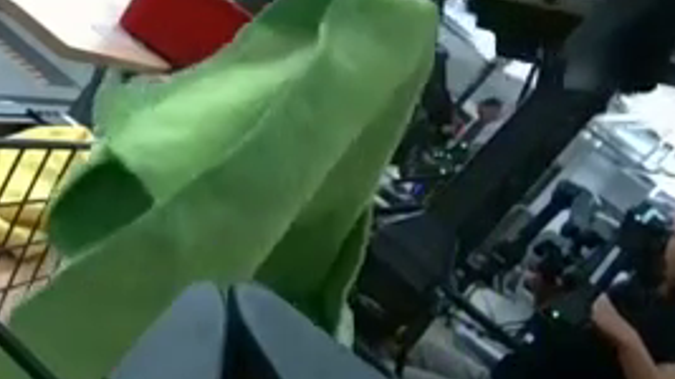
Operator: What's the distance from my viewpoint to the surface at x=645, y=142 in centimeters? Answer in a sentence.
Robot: Seen from the camera, the surface at x=645, y=142 lies at a depth of 490.5 cm.
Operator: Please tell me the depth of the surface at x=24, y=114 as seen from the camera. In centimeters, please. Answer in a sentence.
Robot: Relative to the camera, the surface at x=24, y=114 sits at a depth of 77.2 cm.
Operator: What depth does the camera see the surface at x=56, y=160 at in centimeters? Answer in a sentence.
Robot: In camera coordinates, the surface at x=56, y=160 has a depth of 66.2 cm.
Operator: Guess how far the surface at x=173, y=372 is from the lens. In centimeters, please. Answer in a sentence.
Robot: The range from the camera to the surface at x=173, y=372 is 7.5 cm.
